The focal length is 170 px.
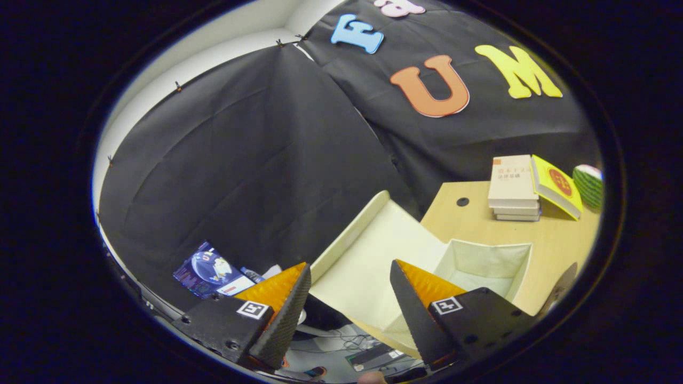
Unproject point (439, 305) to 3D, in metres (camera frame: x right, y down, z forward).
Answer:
(0.045, 0.060, 0.060)

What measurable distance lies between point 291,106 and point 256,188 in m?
0.519

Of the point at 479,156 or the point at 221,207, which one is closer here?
the point at 479,156

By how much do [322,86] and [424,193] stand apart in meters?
0.949

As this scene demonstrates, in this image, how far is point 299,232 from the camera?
0.902 m

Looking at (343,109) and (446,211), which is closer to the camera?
(446,211)

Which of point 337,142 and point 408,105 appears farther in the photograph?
point 337,142

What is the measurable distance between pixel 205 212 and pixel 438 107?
1281 mm

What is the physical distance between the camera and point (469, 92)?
1.418 ft

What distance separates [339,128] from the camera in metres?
0.854

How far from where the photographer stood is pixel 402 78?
59.1 cm

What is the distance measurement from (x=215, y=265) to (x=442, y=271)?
855mm

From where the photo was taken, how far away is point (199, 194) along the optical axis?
2.217 feet

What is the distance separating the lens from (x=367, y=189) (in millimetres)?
948

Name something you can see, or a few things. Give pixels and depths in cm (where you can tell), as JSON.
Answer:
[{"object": "watermelon-patterned ball", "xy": [588, 184]}, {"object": "storage box", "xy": [493, 261]}, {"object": "dark blue printed carton", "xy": [211, 269], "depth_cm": 55.6}, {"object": "yellow book", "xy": [558, 186]}, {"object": "table", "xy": [555, 250]}]

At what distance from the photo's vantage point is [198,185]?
66.7 cm

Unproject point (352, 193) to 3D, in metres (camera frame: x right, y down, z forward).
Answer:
(0.026, -0.031, 0.933)

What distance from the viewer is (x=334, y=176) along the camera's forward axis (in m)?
0.897
